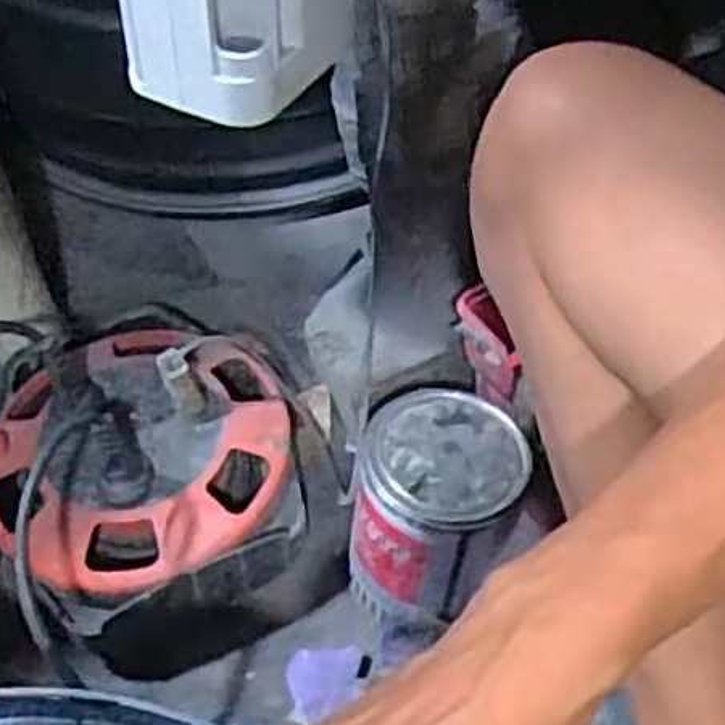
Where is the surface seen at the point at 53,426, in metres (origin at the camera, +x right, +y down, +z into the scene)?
(-0.194, 0.039, 0.665)

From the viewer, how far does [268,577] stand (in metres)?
0.691

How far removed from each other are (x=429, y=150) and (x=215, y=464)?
239mm

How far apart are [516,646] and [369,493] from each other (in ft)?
1.026

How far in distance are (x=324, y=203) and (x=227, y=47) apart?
14.92 inches

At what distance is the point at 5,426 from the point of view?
27.41 inches

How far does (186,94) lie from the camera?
1.816ft

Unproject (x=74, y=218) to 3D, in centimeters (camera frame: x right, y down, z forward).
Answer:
(-25.1, -12.6, 90.6)

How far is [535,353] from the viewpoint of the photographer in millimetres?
458

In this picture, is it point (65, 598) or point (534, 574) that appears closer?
point (534, 574)

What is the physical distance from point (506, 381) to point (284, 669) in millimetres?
228

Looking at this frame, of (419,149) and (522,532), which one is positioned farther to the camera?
(522,532)

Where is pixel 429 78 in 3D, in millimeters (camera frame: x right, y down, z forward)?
(40, -169, 606)

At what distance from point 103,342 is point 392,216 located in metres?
0.229

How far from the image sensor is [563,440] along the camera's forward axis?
472 millimetres

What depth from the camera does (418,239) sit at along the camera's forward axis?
2.266 ft

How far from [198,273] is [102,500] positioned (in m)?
0.280

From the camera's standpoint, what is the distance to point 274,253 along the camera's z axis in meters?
0.904

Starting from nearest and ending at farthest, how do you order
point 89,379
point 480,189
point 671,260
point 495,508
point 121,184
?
1. point 671,260
2. point 480,189
3. point 495,508
4. point 89,379
5. point 121,184

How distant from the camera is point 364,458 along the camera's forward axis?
654 millimetres

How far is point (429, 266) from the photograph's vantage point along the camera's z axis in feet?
2.334

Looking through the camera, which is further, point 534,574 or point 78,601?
point 78,601

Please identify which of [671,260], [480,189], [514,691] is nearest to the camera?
[514,691]
